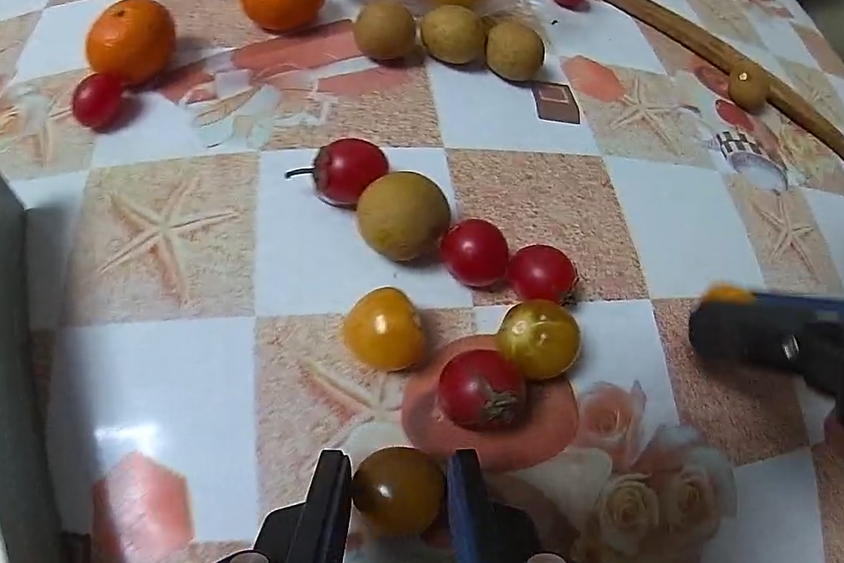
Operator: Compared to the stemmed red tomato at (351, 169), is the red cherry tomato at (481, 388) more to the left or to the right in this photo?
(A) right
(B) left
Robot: A
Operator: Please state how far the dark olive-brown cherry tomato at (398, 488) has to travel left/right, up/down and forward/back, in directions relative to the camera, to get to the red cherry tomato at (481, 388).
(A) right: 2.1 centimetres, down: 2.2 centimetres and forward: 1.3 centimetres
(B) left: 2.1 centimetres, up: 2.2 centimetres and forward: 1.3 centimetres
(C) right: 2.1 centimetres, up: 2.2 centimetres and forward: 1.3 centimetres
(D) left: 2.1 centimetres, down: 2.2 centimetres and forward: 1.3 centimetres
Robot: C
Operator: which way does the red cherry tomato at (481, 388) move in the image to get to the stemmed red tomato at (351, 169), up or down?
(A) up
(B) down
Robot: A
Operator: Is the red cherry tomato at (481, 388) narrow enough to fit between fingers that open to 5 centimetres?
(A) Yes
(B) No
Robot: A
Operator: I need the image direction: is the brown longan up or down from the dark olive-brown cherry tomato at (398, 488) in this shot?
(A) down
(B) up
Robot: B
